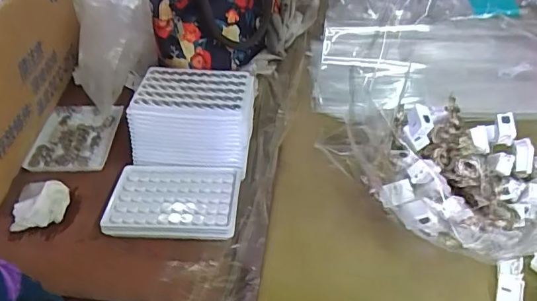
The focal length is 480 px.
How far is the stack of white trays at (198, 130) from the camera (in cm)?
55.8
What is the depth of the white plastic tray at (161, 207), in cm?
50.8
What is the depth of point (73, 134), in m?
0.588
